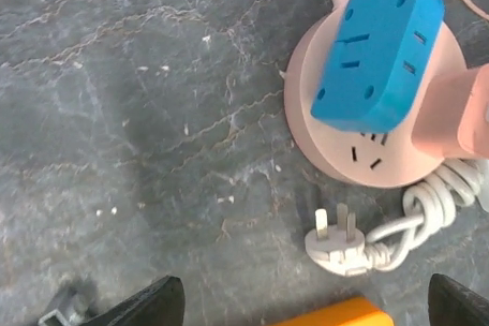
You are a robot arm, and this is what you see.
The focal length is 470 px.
1. To bring the pink plug @ [455, 134] and the gripper together by moving only the gripper, which way should it go in the camera view: left or right?
right
2. To bring the blue plug @ [380, 54] horizontally closer to the pink plug @ [455, 134], is moving it rightward in the image the wrong way?
no
3. If I pad the canvas so the blue plug @ [380, 54] ends up centred, which side needs no padding, right or left?
left
